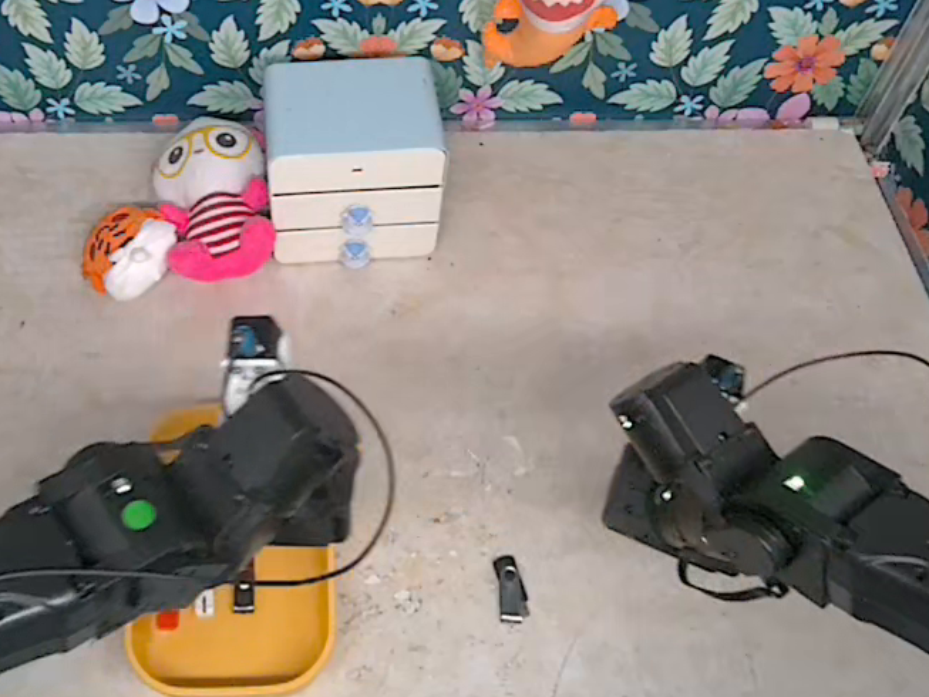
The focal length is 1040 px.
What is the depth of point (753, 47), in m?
1.183
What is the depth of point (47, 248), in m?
1.127
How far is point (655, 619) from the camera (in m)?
0.877
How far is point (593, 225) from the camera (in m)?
1.151
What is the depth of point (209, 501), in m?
0.555
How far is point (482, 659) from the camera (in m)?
0.855
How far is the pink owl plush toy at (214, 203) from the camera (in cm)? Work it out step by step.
Real size: about 18.5 cm
Endpoints: (214, 118), (214, 288)
Size in the image = 288 - 118 = 170 px
Distance from the camera = focal length * real size / size in the image = 1040 * 18.5 / 170 = 113.2 cm
